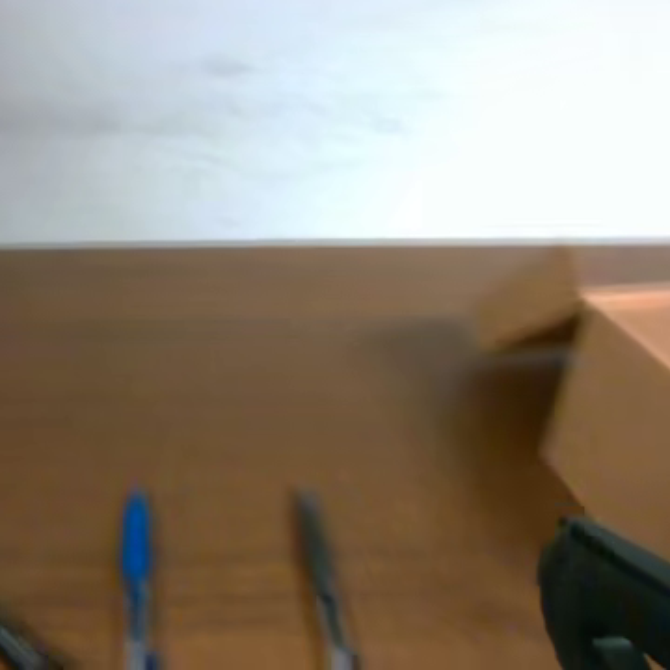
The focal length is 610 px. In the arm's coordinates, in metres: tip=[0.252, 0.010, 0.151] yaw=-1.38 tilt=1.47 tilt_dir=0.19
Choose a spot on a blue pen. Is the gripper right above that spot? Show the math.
Blue pen: pixel (134, 542)
Spot straight below the gripper: below the image
Offset right in the image: about -0.062 m
Offset up in the image: about 0.131 m
Image right, in the arm's axes = (cos(yaw), sin(yaw)) = (cos(-1.38), sin(-1.38)) = (0.190, -0.982)
Image up, in the arm's axes = (-sin(yaw), cos(yaw)) = (0.982, 0.190)
Move = offset right * image right + offset up * image up = -0.062 * (0.190, -0.982) + 0.131 * (0.982, 0.190) = (0.117, 0.086) m
New position = tip + move = (0.252, 0.010) + (0.117, 0.086) = (0.369, 0.096) m
Distance to move = sqrt(0.117^2 + 0.086^2) = 0.145 m
Lined up (within 0.02 m)? 0.145 >= 0.02, so no
